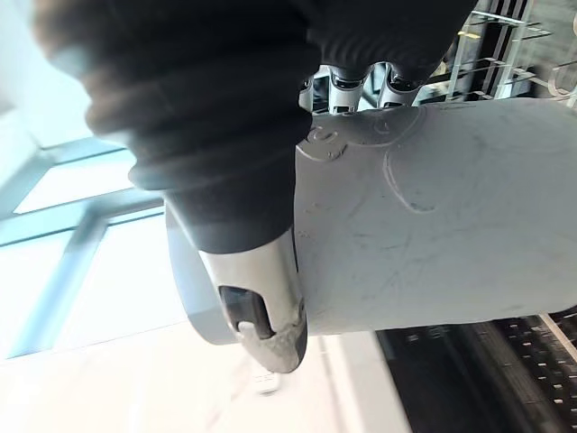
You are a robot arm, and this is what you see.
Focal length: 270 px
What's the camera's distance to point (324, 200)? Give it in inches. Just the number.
3.3
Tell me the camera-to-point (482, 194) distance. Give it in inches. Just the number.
3.5
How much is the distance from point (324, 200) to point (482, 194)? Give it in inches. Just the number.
2.1
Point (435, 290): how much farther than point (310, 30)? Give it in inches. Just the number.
0.9
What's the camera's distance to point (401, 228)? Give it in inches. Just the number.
3.3
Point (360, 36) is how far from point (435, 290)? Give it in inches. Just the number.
3.0
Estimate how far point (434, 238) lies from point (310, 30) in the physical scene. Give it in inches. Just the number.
2.7
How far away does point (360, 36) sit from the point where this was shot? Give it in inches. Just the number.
2.8
